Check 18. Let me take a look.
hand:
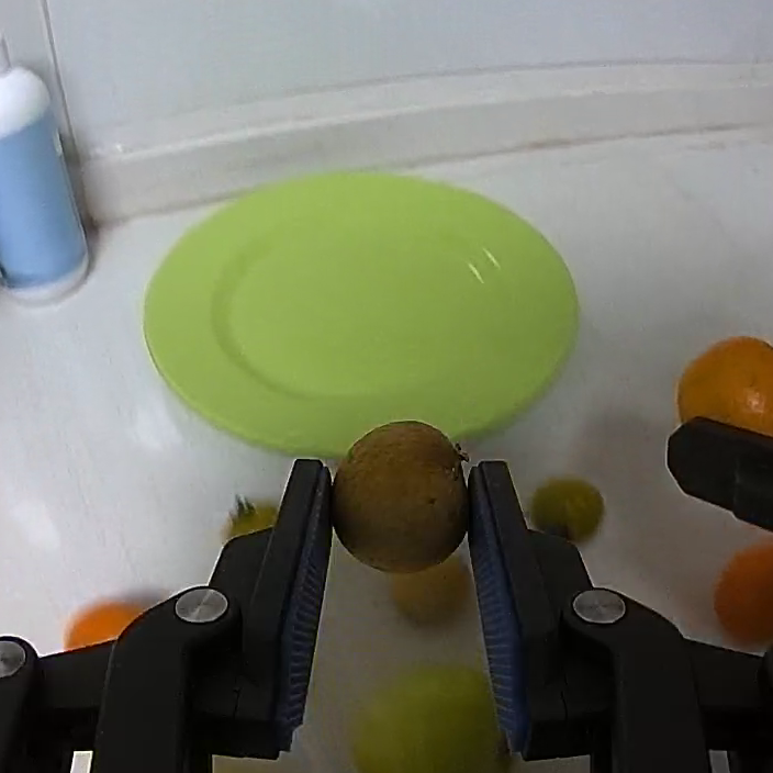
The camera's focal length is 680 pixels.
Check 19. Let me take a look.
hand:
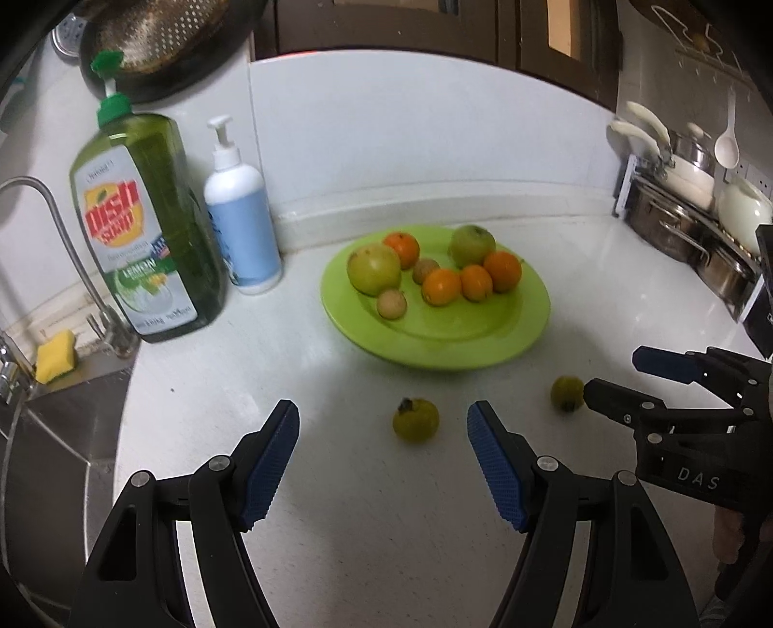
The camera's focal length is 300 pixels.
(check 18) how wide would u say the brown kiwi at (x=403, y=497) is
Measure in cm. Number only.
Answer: 2.3
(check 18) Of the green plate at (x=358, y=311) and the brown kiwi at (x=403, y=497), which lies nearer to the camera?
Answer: brown kiwi
